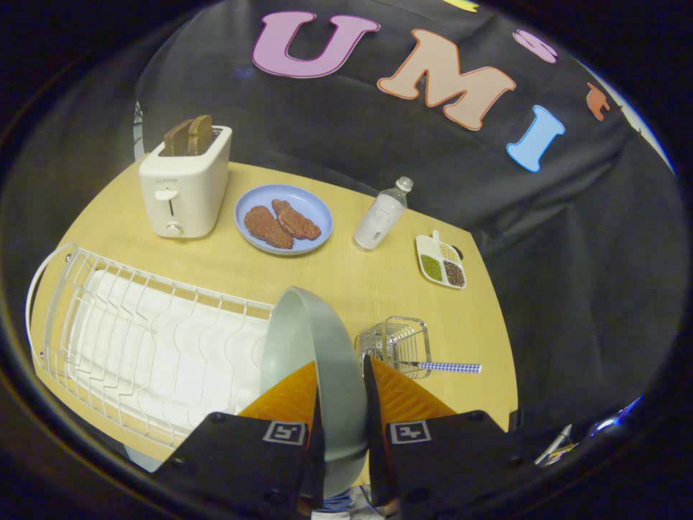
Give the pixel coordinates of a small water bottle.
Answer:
(381,215)

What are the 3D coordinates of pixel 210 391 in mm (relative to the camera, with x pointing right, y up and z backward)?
(-186, -200, -230)

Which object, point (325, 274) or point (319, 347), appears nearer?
point (319, 347)

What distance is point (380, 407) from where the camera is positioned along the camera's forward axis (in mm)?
81

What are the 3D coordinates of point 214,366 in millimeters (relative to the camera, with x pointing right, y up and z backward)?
(-184, -165, -256)

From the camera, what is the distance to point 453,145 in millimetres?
587

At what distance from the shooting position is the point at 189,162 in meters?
0.280

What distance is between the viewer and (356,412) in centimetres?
8.1

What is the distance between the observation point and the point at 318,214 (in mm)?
515

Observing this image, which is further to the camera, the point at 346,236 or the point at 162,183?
the point at 346,236

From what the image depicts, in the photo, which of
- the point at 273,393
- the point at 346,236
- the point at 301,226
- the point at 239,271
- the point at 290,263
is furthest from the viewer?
the point at 346,236

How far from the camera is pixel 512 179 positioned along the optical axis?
622 mm

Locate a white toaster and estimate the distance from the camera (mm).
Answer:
(184,184), 282 mm

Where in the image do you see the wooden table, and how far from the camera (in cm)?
[345, 278], 45.3 cm

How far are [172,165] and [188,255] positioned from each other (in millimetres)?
185

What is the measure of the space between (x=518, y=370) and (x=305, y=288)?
939mm

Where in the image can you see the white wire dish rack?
(128, 339)

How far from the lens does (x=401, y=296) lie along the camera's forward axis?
1.558ft

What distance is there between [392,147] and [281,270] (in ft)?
1.721

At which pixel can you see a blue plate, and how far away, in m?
(284, 219), 0.469 m

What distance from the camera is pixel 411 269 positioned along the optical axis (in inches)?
21.04

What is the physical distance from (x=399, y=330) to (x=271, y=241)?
0.289m

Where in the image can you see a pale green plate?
(309, 339)
